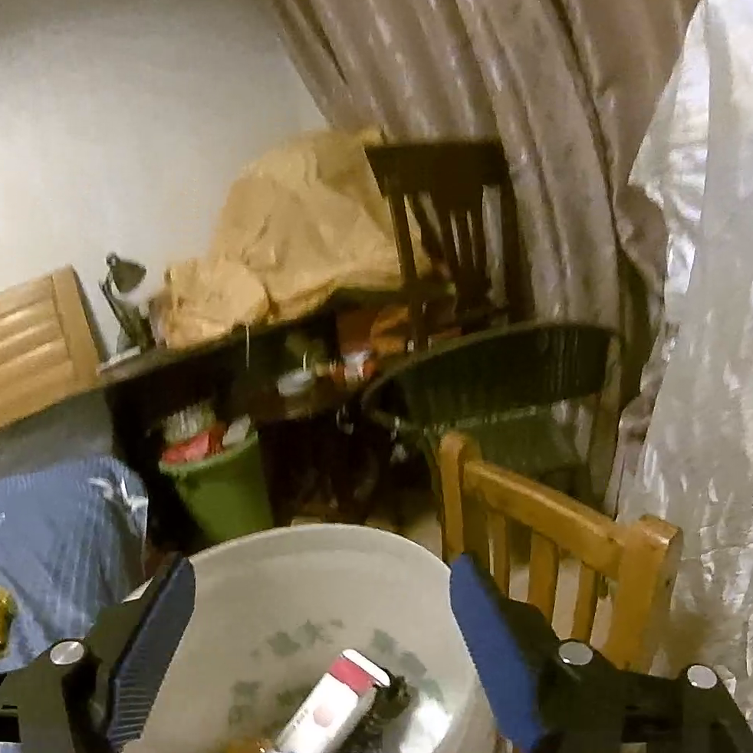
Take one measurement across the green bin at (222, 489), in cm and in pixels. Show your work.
Actual span ≈ 25.0 cm
Edges: (186, 506), (264, 479)
Span in the image = √((264 - 186)² + (506 - 479)²) = 83 px
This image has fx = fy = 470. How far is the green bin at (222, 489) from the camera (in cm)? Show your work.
Depth = focal length · actual span / span in the image = 470 · 25.0 / 83 = 141.6 cm
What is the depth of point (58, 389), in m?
1.716
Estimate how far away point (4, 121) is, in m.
1.386
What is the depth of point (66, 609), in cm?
36.3
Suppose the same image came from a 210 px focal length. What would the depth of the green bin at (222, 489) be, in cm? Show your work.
Depth = focal length · actual span / span in the image = 210 · 25.0 / 83 = 63.3 cm
